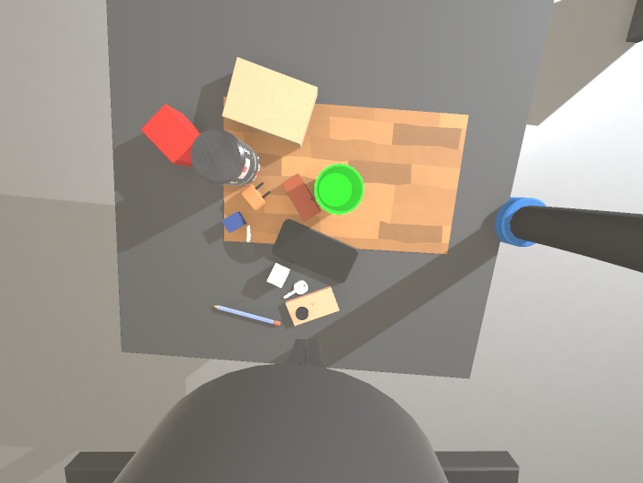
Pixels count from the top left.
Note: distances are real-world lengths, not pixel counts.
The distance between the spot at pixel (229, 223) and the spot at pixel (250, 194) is 6.4 cm.
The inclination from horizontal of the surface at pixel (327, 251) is 0°.
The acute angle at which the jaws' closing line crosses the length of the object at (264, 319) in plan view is 17°.
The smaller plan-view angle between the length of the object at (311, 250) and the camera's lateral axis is 24°.
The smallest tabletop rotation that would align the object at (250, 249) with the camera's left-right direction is 86°.
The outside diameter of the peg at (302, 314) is 2.5 cm.
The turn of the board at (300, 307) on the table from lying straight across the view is 20°.
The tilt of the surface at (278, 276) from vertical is 90°.
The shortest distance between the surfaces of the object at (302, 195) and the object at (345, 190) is 0.6 cm.
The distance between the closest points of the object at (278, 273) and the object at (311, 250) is 1.5 cm.
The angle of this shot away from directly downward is 11°.
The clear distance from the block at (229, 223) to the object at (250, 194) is 2.8 cm.
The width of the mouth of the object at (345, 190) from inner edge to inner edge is 6.9 cm.
